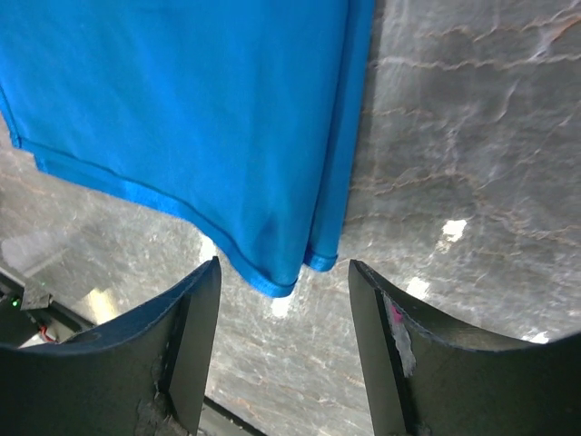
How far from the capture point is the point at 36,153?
25.2cm

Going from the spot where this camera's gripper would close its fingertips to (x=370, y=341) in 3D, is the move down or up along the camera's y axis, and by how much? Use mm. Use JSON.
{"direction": "down", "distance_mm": 19}

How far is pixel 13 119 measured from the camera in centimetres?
24.6

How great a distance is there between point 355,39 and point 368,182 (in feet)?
0.188

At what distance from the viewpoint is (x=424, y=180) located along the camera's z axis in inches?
5.54

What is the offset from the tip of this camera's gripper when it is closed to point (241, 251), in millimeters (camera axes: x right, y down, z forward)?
(-23, -3, 42)

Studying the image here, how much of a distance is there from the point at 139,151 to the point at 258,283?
0.105m

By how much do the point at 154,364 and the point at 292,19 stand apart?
11.4 centimetres

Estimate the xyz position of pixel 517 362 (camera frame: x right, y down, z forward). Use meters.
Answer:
(0.029, 0.018, 0.044)

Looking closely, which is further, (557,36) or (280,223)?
(280,223)

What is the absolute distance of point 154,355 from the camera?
0.077m

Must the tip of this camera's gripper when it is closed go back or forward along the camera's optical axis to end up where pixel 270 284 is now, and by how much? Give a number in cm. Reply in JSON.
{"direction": "forward", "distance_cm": 2.9}

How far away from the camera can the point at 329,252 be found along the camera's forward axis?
6.47 inches

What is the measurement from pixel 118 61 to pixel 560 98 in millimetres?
189

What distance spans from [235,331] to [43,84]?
209 mm

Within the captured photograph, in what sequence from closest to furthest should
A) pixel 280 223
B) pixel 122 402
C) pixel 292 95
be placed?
pixel 122 402 → pixel 292 95 → pixel 280 223

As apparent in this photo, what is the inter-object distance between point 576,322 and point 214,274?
0.482 feet

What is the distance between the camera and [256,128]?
15.3cm

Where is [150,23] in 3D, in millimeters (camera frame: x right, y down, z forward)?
(-62, -87, 156)

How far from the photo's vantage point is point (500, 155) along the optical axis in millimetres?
123

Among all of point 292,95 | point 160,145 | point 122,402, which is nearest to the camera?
point 122,402

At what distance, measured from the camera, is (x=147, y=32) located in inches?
6.29

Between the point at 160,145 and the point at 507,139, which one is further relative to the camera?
the point at 160,145

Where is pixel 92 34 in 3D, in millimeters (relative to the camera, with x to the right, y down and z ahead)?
(-99, -93, 177)

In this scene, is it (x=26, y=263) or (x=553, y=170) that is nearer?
(x=553, y=170)

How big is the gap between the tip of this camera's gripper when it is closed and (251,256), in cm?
3.9

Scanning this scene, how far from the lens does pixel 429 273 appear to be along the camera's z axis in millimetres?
163
